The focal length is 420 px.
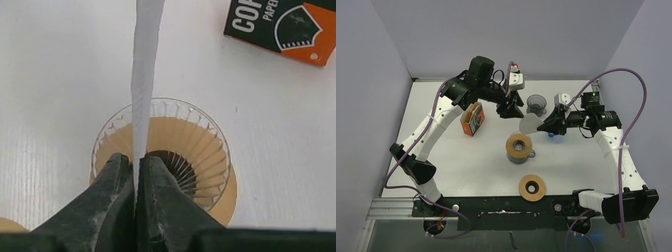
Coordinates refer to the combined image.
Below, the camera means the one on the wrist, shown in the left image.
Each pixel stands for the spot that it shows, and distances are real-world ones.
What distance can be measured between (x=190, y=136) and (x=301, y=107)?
20.3 centimetres

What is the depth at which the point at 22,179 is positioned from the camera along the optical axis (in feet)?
1.451

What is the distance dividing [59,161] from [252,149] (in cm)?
21.5

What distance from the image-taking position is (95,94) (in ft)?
1.620

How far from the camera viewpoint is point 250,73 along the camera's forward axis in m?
0.520

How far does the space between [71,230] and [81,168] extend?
380mm

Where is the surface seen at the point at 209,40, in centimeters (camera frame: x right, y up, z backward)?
(5.4, 11.0, -53.9)

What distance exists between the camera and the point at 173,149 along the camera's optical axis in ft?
1.155

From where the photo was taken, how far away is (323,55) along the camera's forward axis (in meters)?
0.509

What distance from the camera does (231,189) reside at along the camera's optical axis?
341 mm

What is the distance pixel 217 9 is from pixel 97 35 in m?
0.166

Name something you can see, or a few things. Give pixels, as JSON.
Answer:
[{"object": "coffee filter", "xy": [151, 1]}]

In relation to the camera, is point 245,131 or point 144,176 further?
point 245,131

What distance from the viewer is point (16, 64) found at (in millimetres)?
506

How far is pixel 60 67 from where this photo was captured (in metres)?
0.508

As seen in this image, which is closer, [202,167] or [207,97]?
[202,167]

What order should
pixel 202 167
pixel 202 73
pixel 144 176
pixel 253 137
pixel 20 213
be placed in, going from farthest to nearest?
pixel 202 73 → pixel 253 137 → pixel 20 213 → pixel 202 167 → pixel 144 176

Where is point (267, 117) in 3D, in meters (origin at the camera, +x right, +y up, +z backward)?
(0.115, 0.010, -0.493)
